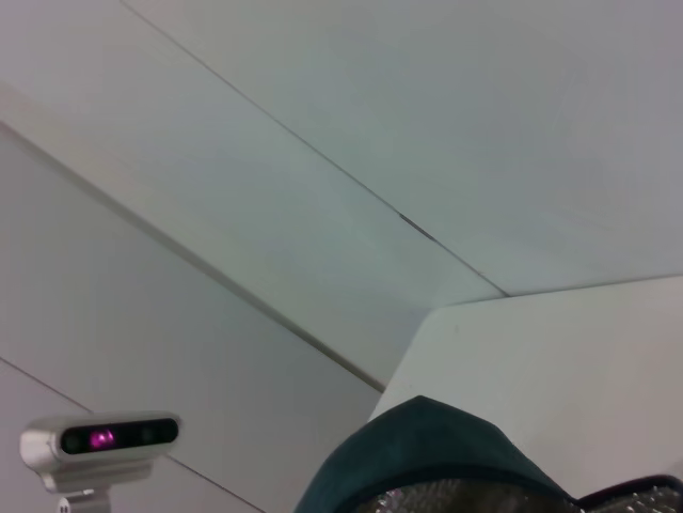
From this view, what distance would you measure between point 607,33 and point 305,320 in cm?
89.6

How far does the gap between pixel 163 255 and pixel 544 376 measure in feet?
2.964

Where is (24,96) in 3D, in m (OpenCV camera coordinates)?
(-0.455, -0.227, 0.916)

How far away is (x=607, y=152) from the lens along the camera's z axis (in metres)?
0.410

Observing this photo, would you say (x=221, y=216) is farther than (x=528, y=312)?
Yes

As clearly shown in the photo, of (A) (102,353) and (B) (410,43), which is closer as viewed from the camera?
(B) (410,43)

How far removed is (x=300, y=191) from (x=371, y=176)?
12.9 cm

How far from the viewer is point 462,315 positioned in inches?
28.74

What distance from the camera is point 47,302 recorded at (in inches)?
48.24

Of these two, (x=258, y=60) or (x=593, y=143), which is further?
(x=258, y=60)

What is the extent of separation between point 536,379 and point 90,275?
0.953 meters

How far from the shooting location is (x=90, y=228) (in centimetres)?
124.2

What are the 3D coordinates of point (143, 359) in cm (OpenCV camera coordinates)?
(-39.8, 19.6, 126.1)

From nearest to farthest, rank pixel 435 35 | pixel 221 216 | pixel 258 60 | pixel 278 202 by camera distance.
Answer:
pixel 435 35 < pixel 258 60 < pixel 278 202 < pixel 221 216

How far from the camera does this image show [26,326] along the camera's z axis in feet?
3.993

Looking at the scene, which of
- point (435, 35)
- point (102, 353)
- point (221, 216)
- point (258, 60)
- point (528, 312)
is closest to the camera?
point (435, 35)

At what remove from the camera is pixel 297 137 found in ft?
1.955

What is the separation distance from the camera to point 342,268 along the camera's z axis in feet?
2.731

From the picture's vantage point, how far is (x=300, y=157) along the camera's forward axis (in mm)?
628

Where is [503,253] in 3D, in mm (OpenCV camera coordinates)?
(140, -4, 586)

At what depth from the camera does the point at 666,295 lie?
48.6 cm

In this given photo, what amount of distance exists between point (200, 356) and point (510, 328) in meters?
0.805

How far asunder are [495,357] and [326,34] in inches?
13.38
